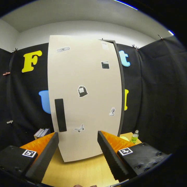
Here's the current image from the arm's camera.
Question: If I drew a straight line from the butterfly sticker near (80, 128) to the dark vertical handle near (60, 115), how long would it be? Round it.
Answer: Roughly 12 cm.

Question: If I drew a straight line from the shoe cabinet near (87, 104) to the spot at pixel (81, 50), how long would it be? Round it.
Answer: Roughly 27 cm.

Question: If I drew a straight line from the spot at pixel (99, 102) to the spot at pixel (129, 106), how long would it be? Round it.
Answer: Roughly 83 cm.

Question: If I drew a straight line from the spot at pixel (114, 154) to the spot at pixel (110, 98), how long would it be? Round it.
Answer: Roughly 34 cm.

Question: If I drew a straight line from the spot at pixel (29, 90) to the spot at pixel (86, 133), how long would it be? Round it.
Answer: Roughly 88 cm.

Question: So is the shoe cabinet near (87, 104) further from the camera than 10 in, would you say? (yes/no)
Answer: Yes.

